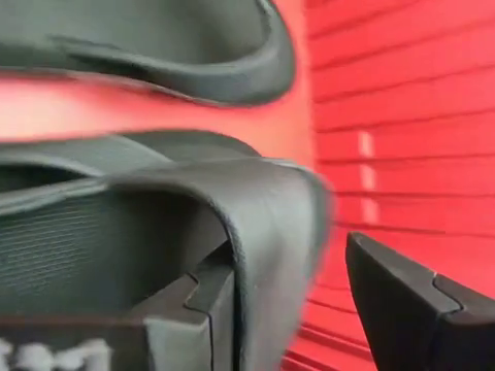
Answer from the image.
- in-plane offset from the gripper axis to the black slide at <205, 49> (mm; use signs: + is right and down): (-52, -64)
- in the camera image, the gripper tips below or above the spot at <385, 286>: above
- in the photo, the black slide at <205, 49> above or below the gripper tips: above
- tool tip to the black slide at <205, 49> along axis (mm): 153
